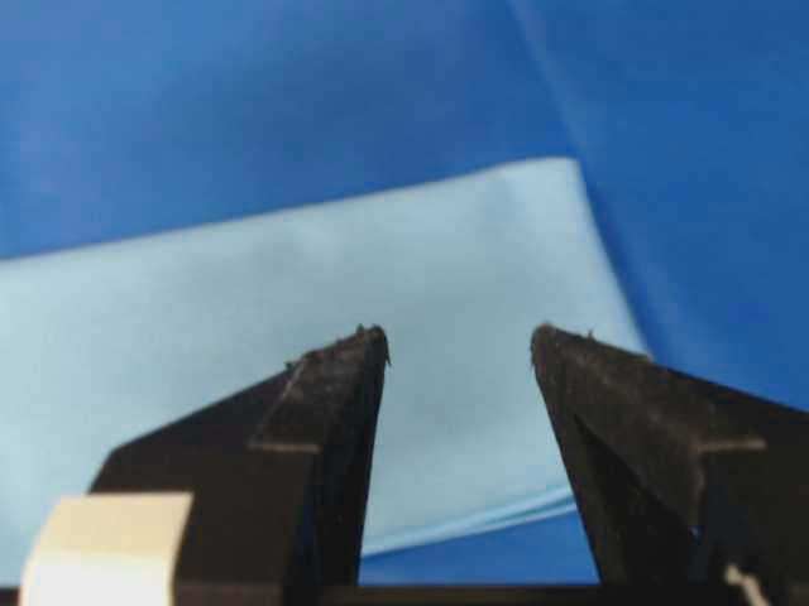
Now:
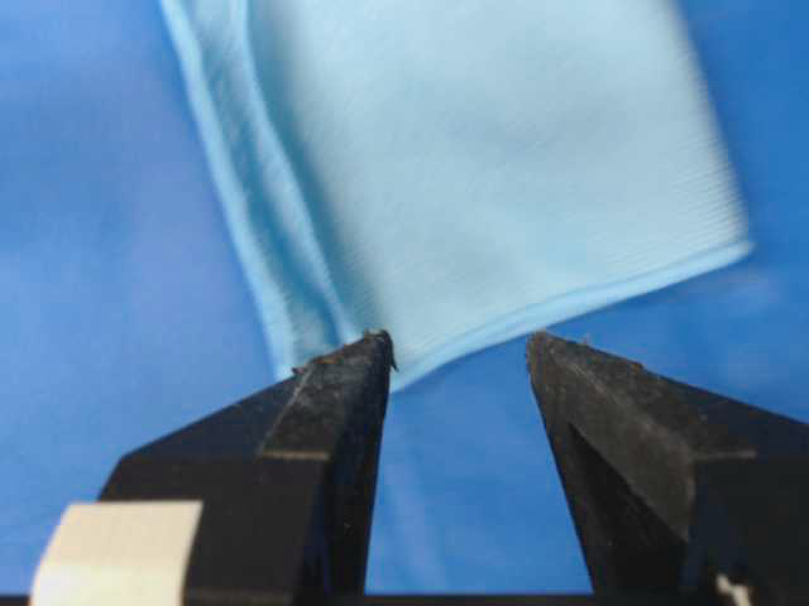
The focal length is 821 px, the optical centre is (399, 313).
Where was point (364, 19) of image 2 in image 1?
[60, 349]
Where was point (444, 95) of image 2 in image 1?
[116, 411]
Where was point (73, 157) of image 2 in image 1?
out of view
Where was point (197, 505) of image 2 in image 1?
on the gripper
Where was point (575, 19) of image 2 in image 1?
[229, 356]
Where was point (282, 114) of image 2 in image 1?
out of view
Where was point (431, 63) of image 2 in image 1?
[109, 385]
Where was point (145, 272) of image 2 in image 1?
out of view
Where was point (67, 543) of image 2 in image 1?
on the gripper
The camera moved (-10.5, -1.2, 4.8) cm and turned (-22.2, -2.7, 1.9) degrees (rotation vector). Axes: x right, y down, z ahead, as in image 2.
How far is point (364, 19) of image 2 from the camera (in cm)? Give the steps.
Match in image 1: (60, 349)
Lens distortion: small
Without the rotation = (60, 349) rotated by (22.2, 2.7, -1.9) degrees = (83, 33)
Disparity in x = 83 - 364 = -281 px
Pixels from centre = 83 - 399 = -316 px
Depth = (focal length * move right - pixels from centre * move ahead) / disparity = (821 * (-10.5) - (-316) * 4.8) / (-281) = (-8620.5 - (-1516.8)) / (-281) = -7103.7 / (-281) = 25.3 cm
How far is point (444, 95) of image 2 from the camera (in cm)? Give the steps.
Match in image 1: (116, 411)
Lens distortion: small
Without the rotation = (116, 411) rotated by (22.2, 2.7, -1.9) degrees = (150, 97)
Disparity in x = 150 - 444 = -294 px
Pixels from centre = 150 - 399 = -249 px
Depth = (focal length * move right - pixels from centre * move ahead) / disparity = (821 * (-10.5) - (-249) * 4.8) / (-294) = (-8620.5 - (-1195.2)) / (-294) = -7425.3 / (-294) = 25.3 cm
